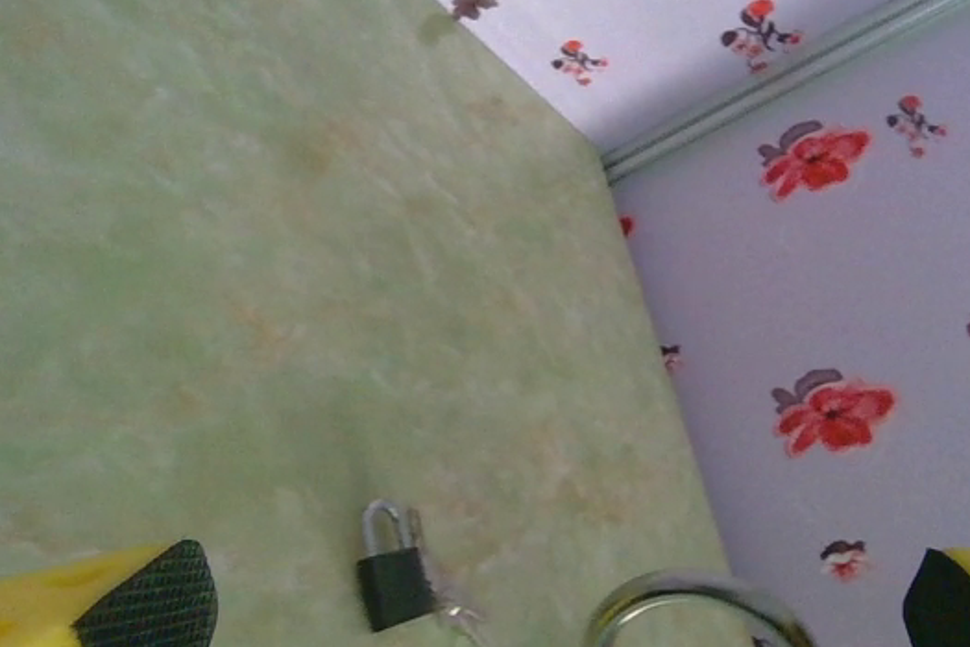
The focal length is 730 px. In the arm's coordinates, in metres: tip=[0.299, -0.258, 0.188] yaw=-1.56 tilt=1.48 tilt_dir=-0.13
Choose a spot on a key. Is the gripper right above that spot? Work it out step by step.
Key: at (460, 612)
Going straight down, the gripper lands: below the picture
Error right in the picture ≈ 0.174 m
Error up in the picture ≈ 0.116 m
Picture right, in the arm's axes = (cos(yaw), sin(yaw)) = (cos(-1.56), sin(-1.56)) = (0.011, -1.000)
Picture up, in the arm's axes = (-sin(yaw), cos(yaw)) = (1.000, 0.011)
Move = error right · picture right + error up · picture up = 0.174 · (0.011, -1.000) + 0.116 · (1.000, 0.011) = (0.118, -0.173) m
New position = tip + move = (0.299, -0.258) + (0.118, -0.173) = (0.417, -0.431) m
Length of the move = √(0.118² + (-0.173)²) = 0.209 m
Lined up (within 0.02 m)? 0.209 ≥ 0.02, so no
